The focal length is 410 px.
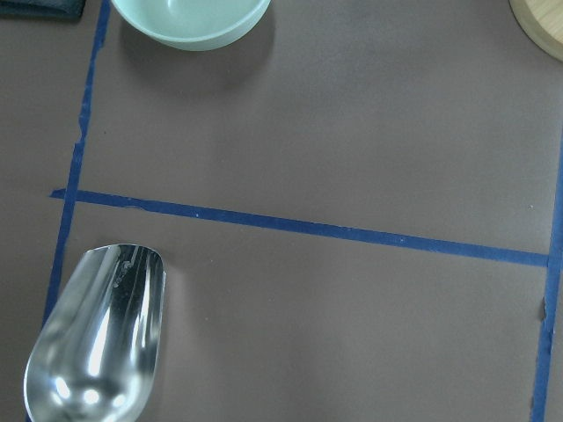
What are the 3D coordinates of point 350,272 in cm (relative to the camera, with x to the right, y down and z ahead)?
(5.5, 5.1, 33.0)

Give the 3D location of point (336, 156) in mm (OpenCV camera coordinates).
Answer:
(45, -44, 337)

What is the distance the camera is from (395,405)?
321 mm

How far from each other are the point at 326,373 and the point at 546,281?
0.614 ft

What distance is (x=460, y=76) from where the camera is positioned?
0.33m

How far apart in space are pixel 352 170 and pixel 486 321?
0.16 metres

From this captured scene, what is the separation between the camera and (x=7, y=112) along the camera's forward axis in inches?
14.29

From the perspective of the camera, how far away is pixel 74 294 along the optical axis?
0.32 meters

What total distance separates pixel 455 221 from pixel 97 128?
312mm

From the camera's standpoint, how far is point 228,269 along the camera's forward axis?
1.112 feet

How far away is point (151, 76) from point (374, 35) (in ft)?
0.63

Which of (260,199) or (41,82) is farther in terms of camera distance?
(41,82)

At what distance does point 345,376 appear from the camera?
0.33 metres

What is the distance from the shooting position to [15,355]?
35.0cm

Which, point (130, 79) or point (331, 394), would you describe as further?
point (130, 79)

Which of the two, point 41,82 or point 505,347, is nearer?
point 505,347

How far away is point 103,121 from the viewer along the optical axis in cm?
35.5

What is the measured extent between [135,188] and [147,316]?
0.355 ft

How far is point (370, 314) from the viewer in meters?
0.33

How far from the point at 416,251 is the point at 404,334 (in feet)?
0.22

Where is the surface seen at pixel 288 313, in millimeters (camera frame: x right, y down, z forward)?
(4, 85, 333)
